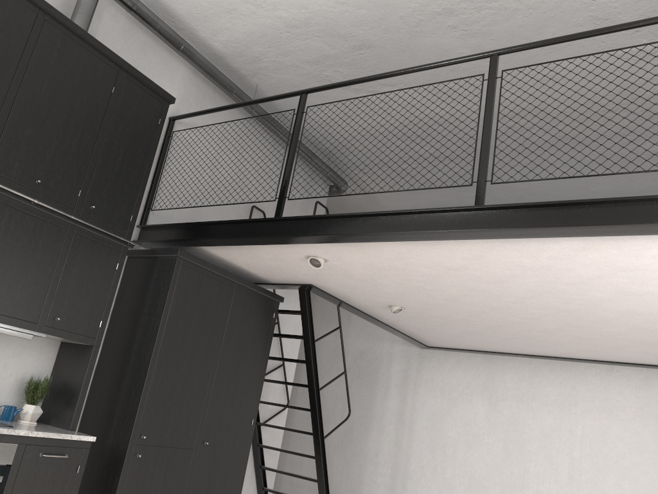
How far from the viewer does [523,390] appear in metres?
6.74

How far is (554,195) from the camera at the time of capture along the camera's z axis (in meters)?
7.05

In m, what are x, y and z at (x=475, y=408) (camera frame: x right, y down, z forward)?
(1.79, 1.91, 6.96)

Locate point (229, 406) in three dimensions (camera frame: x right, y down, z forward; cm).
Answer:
(-85, 132, 487)

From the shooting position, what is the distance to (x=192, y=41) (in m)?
5.32

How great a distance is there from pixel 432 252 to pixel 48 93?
273 cm

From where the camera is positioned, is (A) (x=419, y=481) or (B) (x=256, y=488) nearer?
(B) (x=256, y=488)

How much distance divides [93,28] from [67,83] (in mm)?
893

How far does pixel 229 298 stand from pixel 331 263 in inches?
41.2

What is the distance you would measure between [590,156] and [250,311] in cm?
392

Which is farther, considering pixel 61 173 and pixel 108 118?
pixel 108 118

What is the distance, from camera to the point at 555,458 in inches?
249

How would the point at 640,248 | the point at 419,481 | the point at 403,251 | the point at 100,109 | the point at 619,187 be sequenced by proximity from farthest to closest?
the point at 419,481 → the point at 619,187 → the point at 100,109 → the point at 403,251 → the point at 640,248

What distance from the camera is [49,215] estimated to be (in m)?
3.75

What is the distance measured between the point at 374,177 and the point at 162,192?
3.19 meters

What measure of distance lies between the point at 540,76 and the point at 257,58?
8.41 feet

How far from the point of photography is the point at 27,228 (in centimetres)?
363

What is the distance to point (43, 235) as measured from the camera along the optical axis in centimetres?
371

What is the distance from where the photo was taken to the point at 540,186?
22.6ft

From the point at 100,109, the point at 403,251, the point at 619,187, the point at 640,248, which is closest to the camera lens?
the point at 640,248

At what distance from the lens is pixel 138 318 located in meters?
4.41

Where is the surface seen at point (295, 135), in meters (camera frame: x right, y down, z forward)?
(-0.24, -0.86, 4.21)

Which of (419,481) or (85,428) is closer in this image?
(85,428)
